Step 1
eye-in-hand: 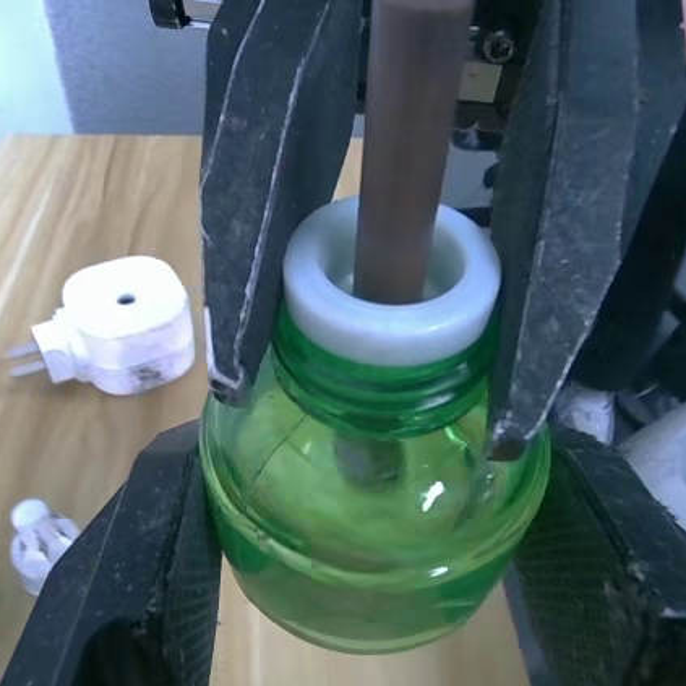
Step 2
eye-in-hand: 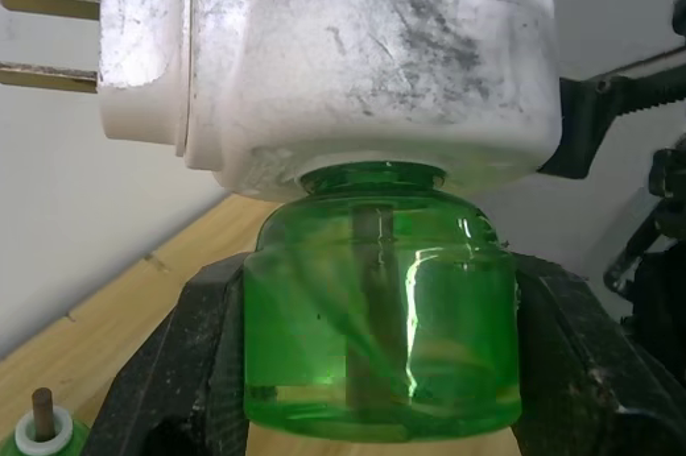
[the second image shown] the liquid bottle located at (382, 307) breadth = 0.041 m
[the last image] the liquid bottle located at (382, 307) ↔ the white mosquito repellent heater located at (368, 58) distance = 0.032 m
